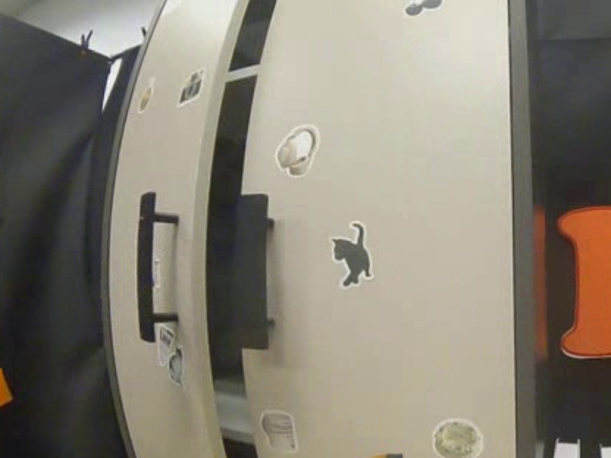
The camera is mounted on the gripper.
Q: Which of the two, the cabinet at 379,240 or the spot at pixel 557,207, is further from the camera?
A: the spot at pixel 557,207
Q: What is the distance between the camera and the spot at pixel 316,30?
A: 506 mm
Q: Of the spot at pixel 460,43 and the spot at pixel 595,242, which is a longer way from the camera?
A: the spot at pixel 595,242
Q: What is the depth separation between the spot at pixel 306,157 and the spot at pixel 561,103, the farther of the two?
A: 257 mm
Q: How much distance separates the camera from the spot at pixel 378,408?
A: 410 mm
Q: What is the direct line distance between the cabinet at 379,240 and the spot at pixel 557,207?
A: 484 mm
